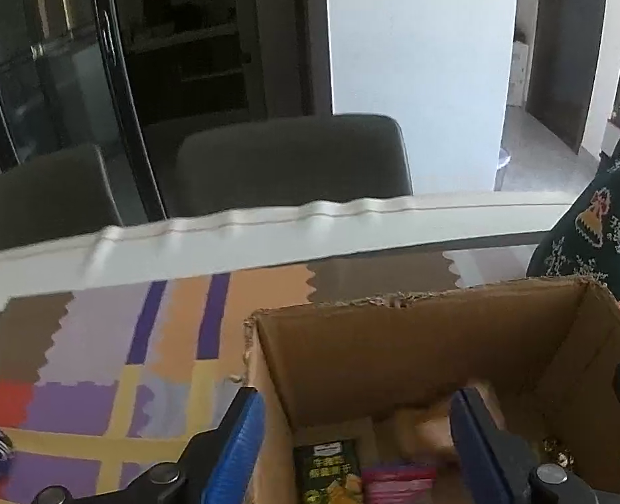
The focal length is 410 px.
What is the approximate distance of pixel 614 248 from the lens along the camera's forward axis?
29.2 cm

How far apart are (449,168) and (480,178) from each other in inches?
5.46

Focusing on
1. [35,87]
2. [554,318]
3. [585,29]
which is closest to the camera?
[554,318]

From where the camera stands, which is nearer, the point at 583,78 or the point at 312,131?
the point at 312,131

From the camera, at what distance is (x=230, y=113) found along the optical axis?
10.165 feet

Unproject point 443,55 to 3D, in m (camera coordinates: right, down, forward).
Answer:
(0.408, -0.642, 1.154)

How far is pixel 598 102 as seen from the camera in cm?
200.8

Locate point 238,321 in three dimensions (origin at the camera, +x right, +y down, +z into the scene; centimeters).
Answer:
(-8.0, 7.6, 44.4)

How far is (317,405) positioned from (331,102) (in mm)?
1142

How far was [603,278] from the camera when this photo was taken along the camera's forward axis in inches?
12.24

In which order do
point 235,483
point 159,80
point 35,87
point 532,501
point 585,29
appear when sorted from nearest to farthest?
point 532,501, point 235,483, point 35,87, point 585,29, point 159,80

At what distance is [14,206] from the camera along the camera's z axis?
70.2cm

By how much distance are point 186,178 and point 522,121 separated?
10.110 feet

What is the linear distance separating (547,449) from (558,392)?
49 millimetres

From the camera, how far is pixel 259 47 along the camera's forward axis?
1387mm

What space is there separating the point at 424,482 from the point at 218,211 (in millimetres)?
510

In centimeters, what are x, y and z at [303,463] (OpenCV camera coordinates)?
(-0.9, 16.1, 28.4)

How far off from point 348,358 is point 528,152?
267.1 centimetres

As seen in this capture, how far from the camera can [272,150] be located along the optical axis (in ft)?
2.058

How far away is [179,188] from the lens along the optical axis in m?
0.642

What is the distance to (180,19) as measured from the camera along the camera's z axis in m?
2.953

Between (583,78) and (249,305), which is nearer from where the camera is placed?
(249,305)

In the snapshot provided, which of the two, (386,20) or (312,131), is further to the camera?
(386,20)
